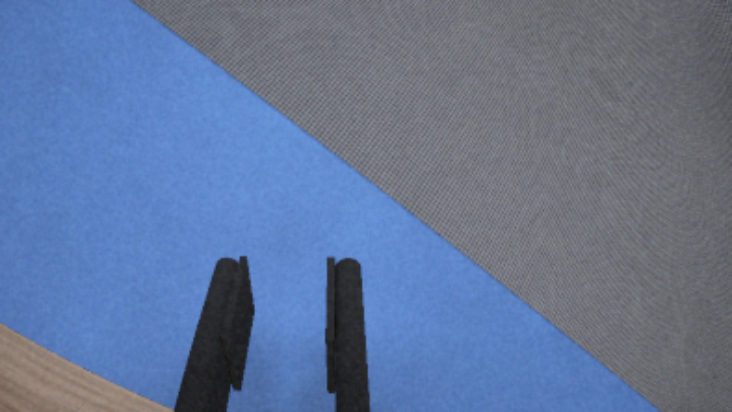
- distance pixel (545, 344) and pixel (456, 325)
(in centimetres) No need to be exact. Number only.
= 6
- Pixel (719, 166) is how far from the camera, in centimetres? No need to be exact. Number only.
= 145
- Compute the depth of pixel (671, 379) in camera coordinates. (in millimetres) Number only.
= 1182
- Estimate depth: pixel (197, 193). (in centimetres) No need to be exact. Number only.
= 22
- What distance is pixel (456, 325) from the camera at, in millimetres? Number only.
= 247
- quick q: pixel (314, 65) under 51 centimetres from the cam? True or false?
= false
